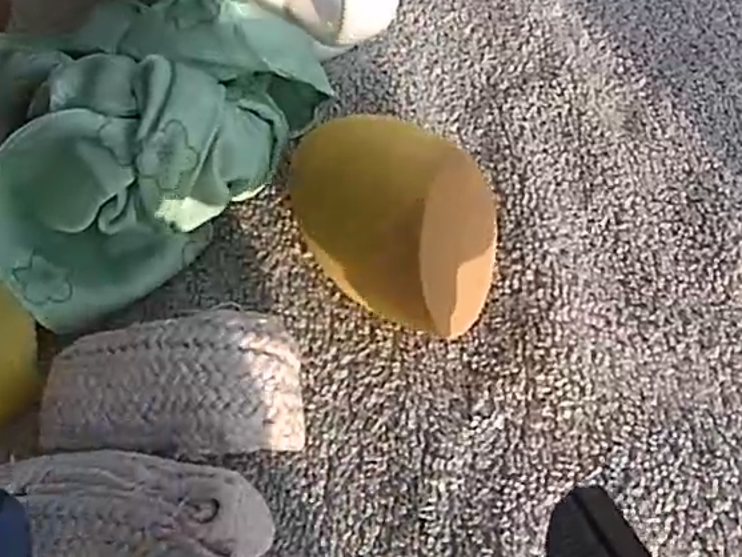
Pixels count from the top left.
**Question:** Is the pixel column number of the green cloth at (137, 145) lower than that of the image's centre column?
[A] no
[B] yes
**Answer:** B

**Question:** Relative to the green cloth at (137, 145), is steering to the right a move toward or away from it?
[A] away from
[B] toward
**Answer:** A

